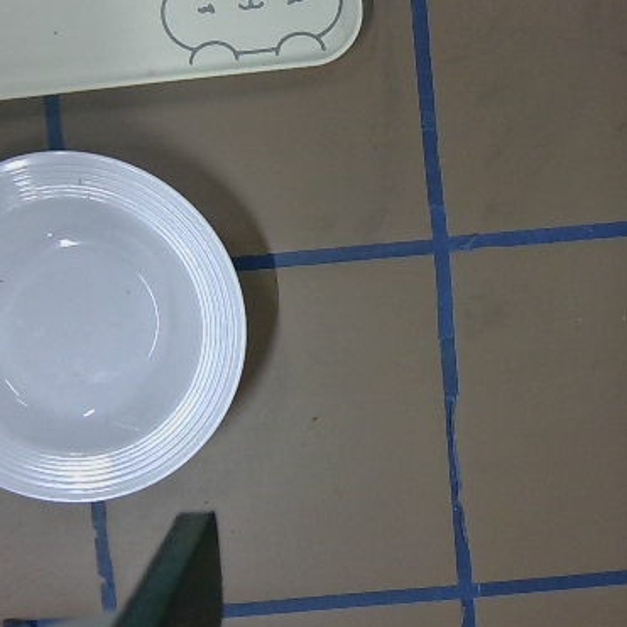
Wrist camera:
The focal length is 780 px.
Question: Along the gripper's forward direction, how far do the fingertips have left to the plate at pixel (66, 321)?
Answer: About 356 millimeters.

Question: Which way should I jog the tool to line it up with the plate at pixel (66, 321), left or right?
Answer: Should be left.

